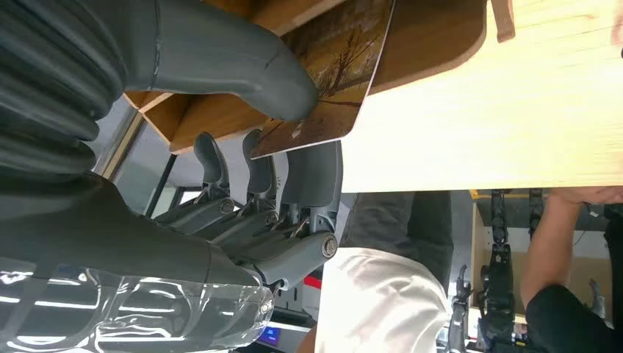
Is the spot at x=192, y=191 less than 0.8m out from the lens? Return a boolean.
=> False
